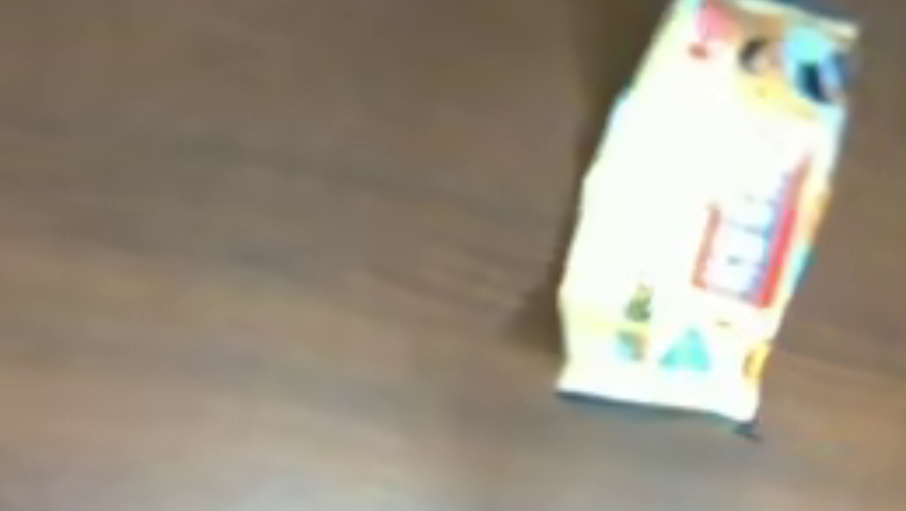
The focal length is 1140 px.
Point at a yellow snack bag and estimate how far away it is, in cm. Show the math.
Position in the image: (718, 152)
Edges: (594, 162), (813, 235)
Apparent span = sqrt((813 - 594)^2 + (235 - 162)^2) = 231 px
True span: about 11.8 cm
Depth = focal length * true span / apparent span = 1140 * 11.8 / 231 = 58.2 cm
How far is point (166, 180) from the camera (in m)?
0.448
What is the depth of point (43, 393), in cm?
42.8
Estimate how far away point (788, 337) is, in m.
0.608
